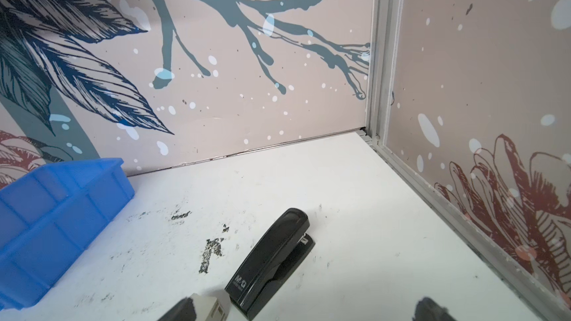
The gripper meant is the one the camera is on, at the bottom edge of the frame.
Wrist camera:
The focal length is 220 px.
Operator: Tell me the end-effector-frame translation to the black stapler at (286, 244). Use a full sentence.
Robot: It's 2.0 cm to the left, 5.8 cm down and 10.5 cm forward.
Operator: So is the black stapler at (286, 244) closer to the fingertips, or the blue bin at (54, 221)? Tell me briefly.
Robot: It's the black stapler.
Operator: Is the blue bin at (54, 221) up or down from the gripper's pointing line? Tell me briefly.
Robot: It's down in the gripper's frame.
